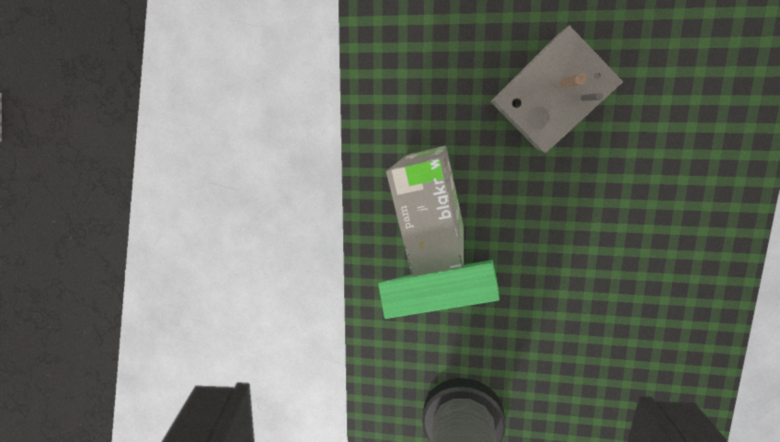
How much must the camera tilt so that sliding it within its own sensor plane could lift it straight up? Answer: 74 deg.
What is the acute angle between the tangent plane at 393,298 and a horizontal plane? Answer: 18 deg.
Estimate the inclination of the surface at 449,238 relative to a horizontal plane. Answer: 0 deg.
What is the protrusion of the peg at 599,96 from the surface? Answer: 5 centimetres.
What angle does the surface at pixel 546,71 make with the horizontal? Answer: 0 deg.
